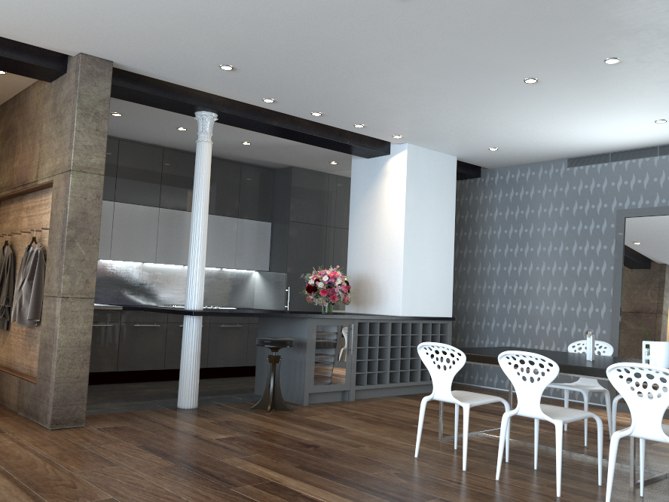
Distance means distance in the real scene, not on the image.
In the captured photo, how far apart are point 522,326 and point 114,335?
16.6 feet

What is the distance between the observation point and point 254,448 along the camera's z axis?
4.87 meters

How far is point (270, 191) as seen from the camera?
9899mm

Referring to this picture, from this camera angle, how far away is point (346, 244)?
1029 cm

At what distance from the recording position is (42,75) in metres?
5.76

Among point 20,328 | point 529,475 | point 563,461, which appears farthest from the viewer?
point 20,328

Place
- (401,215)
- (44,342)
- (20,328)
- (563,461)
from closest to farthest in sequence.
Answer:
(563,461) < (44,342) < (20,328) < (401,215)

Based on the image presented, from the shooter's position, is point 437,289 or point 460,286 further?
point 460,286

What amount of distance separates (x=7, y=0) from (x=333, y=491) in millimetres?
3812

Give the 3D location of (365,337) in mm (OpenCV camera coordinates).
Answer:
(346, 973, 7547)

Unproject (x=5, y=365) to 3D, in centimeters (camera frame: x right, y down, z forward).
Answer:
(-318, 111, 658)

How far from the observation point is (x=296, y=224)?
9.68 metres

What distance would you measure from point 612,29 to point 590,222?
3.97 metres

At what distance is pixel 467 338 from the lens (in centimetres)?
929

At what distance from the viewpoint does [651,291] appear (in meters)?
7.32

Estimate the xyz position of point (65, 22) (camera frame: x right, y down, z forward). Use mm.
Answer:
(-1934, -1643, 4840)

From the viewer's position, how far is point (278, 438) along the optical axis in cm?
526

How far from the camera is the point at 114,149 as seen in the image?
8371mm

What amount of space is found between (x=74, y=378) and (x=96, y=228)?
1209 millimetres

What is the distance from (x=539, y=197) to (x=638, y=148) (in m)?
1.38

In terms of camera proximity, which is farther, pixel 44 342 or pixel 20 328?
pixel 20 328

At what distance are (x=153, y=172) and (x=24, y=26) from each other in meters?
3.80
